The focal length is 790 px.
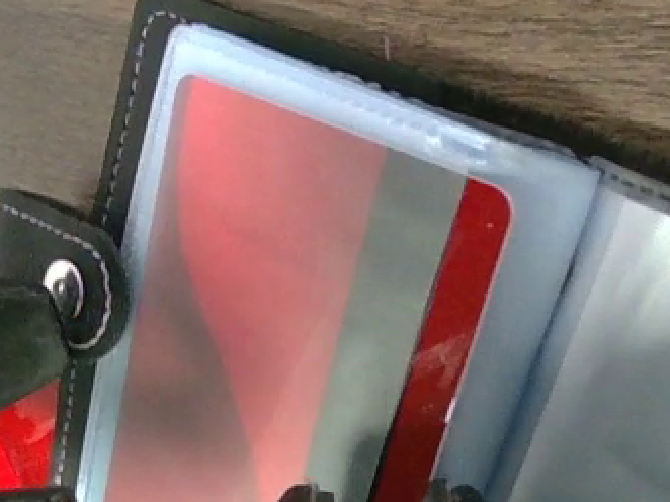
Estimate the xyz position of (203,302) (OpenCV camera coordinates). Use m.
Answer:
(-0.019, 0.007, 0.115)

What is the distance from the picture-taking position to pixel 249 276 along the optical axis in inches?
4.30

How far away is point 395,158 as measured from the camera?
0.09 metres

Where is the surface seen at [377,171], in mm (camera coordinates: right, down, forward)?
(5, -10, 94)

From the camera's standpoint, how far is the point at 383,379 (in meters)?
0.10

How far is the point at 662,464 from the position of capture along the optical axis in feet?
0.26

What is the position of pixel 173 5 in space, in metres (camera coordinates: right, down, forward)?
(-0.026, -0.039, 0.127)

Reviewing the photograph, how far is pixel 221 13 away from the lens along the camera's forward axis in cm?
12.1

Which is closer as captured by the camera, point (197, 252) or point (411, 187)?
point (411, 187)

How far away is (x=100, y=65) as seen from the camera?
13.9cm

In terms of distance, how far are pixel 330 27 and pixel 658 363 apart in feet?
0.21

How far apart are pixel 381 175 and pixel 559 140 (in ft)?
0.07

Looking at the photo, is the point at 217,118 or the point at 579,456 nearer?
the point at 579,456

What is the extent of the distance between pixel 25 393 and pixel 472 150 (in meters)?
0.08

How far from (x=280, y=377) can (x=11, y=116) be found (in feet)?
0.28

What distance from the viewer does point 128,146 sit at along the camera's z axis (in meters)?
0.13

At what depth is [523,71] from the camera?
9.5cm

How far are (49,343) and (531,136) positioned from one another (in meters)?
0.08

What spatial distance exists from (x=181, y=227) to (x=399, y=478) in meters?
0.05

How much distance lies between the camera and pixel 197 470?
12.0cm
